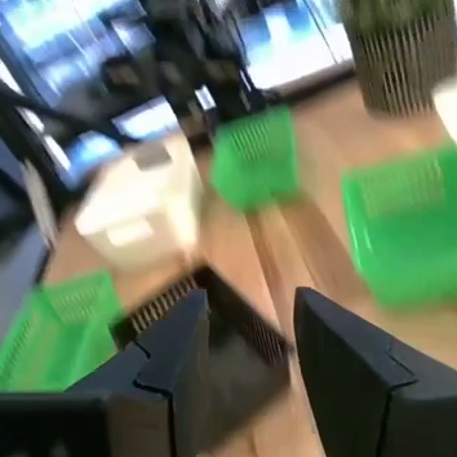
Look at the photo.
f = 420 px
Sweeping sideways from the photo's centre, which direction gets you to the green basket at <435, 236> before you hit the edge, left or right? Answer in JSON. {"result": "right"}
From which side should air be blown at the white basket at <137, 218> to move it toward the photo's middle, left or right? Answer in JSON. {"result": "left"}
